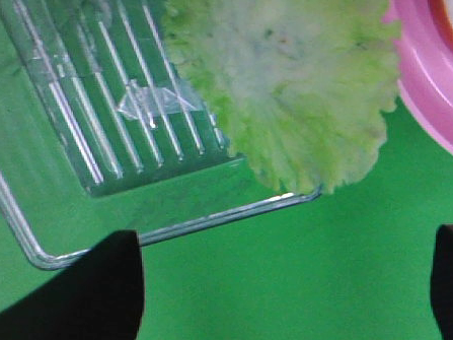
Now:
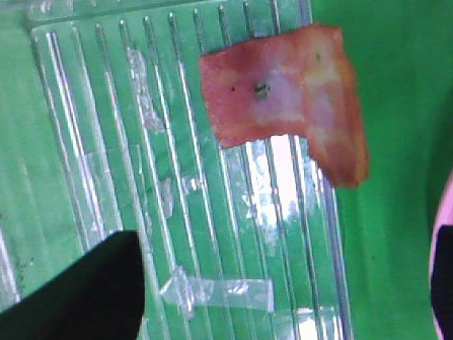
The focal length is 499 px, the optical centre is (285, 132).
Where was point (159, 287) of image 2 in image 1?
[116, 105]
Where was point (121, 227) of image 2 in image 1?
[65, 49]
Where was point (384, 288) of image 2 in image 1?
hidden
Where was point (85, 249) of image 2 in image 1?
[31, 79]
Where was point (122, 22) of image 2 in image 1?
out of view
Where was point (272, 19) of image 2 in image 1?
out of view
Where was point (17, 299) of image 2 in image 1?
out of view
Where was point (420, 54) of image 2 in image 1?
out of view
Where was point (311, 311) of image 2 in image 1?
hidden
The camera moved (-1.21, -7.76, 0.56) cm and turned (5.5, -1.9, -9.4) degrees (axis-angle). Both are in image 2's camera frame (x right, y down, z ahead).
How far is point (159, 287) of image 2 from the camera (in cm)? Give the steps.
Match in image 1: (116, 105)
Lens distortion: small
Corrected for the turn = (116, 105) rotated by (-5.5, 1.9, 9.4) degrees = (137, 127)
Shift in y = 127 - 287 = -160 px
Pixels from centre = 127 - 132 = -5 px
Depth = (focal length × move down - pixels from centre × move ahead) / shift = (499 × (-7.76) - (-5) × 0.56) / (-160) = (-3872.24 - (-2.8)) / (-160) = -3869.44 / (-160) = 24.2 cm
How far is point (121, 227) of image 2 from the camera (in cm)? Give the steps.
Match in image 1: (65, 49)
Lens distortion: small
Corrected for the turn = (65, 49) rotated by (-5.5, 1.9, 9.4) degrees = (100, 66)
Shift in y = 66 - 227 = -161 px
Pixels from centre = 66 - 132 = -66 px
Depth = (focal length × move down - pixels from centre × move ahead) / shift = (499 × (-7.76) - (-66) × 0.56) / (-161) = (-3872.24 - (-36.96)) / (-161) = -3835.28 / (-161) = 23.8 cm
